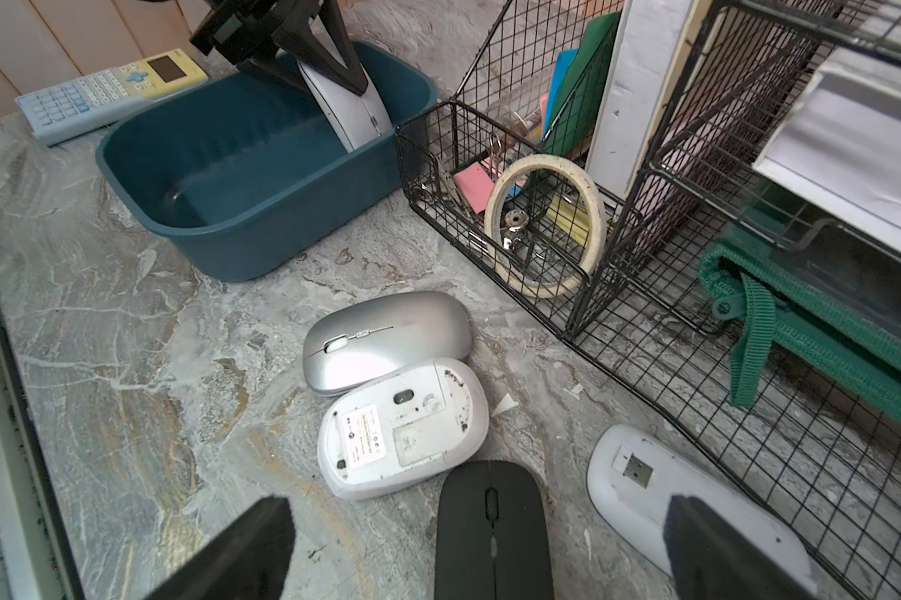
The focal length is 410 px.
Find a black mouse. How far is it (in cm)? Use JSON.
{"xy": [495, 588], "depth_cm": 19.6}
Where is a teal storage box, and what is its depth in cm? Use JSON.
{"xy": [230, 168], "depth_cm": 38.3}
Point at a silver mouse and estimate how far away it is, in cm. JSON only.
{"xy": [397, 331], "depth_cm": 27.1}
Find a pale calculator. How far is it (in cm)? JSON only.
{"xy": [99, 99], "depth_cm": 42.5}
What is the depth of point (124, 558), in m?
0.217
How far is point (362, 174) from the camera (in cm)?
32.6
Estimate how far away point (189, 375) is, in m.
0.277
